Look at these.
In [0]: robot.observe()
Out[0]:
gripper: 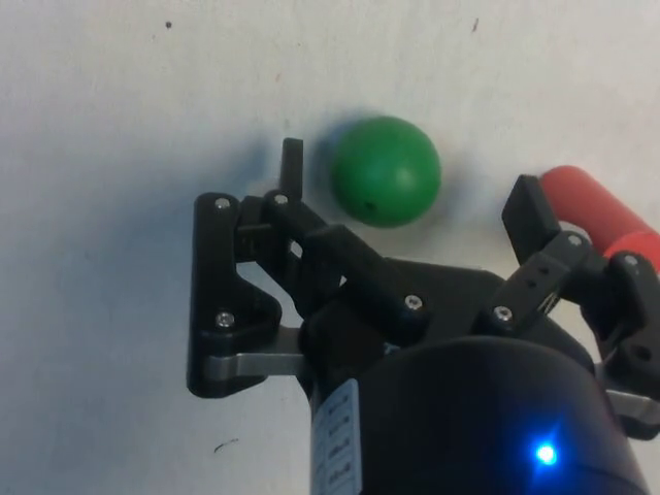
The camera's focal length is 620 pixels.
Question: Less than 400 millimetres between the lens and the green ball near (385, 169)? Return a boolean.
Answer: true

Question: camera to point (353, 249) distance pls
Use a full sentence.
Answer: The camera sees point (353, 249) at a depth of 153 millimetres.

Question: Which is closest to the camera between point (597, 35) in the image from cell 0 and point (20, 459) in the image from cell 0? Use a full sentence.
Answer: Weighing point (597, 35) in the image from cell 0 against point (20, 459) in the image from cell 0 for camera distance, the nearer is point (597, 35) in the image from cell 0.

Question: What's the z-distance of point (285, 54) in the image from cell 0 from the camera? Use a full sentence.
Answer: The distance from the camera to point (285, 54) in the image from cell 0 comes out to 237 millimetres.

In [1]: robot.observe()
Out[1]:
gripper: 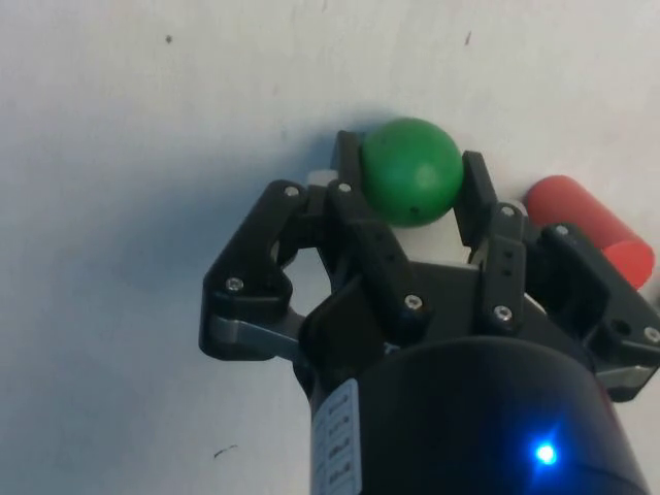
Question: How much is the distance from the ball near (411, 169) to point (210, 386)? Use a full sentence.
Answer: The distance of the ball near (411, 169) from point (210, 386) is about 172 millimetres.

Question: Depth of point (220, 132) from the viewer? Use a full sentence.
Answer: The distance from the camera to point (220, 132) comes out to 255 millimetres.

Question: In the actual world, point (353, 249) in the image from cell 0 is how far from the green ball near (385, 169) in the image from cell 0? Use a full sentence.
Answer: Measured in 3D, the distance from point (353, 249) in the image from cell 0 to the green ball near (385, 169) in the image from cell 0 is 82 millimetres.

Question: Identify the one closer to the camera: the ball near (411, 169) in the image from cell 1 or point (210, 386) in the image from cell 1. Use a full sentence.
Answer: Between the ball near (411, 169) in the image from cell 1 and point (210, 386) in the image from cell 1, the one closer to the camera is the ball near (411, 169) in the image from cell 1.

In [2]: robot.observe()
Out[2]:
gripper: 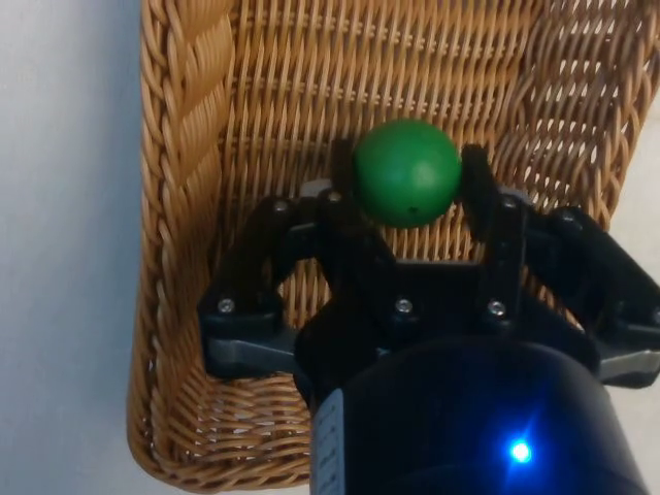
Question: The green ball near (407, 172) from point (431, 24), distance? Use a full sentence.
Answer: The green ball near (407, 172) and point (431, 24) are 90 millimetres apart.

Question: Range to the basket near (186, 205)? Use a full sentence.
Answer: The basket near (186, 205) is at a depth of 233 millimetres.

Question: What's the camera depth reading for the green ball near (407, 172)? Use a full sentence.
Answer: The image puts the green ball near (407, 172) at a depth of 210 millimetres.

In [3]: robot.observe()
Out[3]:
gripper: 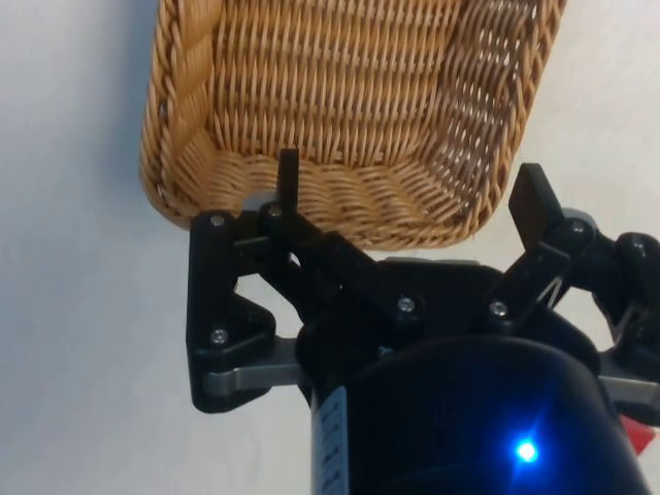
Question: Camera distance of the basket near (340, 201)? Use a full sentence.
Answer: Looking through the camera, the basket near (340, 201) is about 345 millimetres away.

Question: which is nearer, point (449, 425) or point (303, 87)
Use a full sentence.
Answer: Comparing point (449, 425) and point (303, 87), the smaller distance from the camera belongs to point (449, 425).

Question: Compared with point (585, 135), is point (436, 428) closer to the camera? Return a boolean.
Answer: true

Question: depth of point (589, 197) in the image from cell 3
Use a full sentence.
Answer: Point (589, 197) in the image from cell 3 is at a depth of 429 millimetres.

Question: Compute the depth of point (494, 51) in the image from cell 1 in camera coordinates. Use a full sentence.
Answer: Point (494, 51) in the image from cell 1 lies at roughly 253 millimetres from the camera.

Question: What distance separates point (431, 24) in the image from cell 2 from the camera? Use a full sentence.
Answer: The distance from the camera to point (431, 24) in the image from cell 2 comes out to 266 millimetres.

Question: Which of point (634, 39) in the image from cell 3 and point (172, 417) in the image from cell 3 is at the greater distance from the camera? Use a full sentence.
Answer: When point (634, 39) in the image from cell 3 and point (172, 417) in the image from cell 3 are compared by camera distance, the farther is point (172, 417) in the image from cell 3.

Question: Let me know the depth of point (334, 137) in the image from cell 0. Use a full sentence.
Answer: From the lens, point (334, 137) in the image from cell 0 is about 257 millimetres away.

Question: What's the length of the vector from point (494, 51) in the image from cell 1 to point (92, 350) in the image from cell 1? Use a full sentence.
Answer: The direct distance between point (494, 51) in the image from cell 1 and point (92, 350) in the image from cell 1 works out to 226 millimetres.

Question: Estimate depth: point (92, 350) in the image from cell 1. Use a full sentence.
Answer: The image puts point (92, 350) in the image from cell 1 at a depth of 303 millimetres.

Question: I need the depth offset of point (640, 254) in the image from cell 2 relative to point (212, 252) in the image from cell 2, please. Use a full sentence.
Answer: The depth gap between point (212, 252) in the image from cell 2 and the farther point (640, 254) in the image from cell 2 is 62 millimetres.

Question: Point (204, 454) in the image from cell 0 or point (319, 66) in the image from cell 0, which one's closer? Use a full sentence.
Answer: Between point (319, 66) in the image from cell 0 and point (204, 454) in the image from cell 0, the one more in the foreground is point (319, 66) in the image from cell 0.

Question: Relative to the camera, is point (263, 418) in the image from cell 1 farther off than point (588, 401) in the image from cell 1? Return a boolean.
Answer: true

